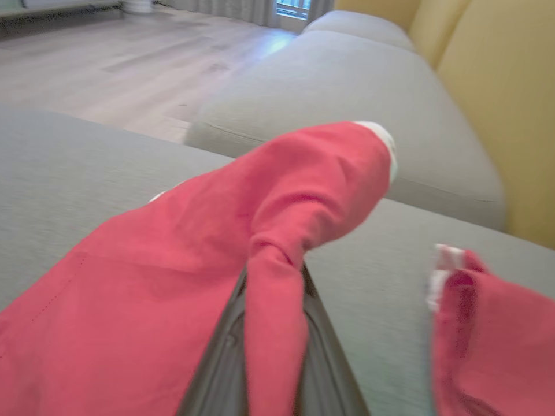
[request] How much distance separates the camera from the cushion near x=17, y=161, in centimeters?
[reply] 24.8 cm.
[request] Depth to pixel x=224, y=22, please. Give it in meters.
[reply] 3.087 m.
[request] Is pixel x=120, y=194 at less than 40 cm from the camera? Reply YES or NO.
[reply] YES.
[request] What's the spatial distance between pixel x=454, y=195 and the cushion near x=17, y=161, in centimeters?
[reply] 53.2 cm.
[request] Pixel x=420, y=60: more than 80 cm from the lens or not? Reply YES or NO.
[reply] YES.
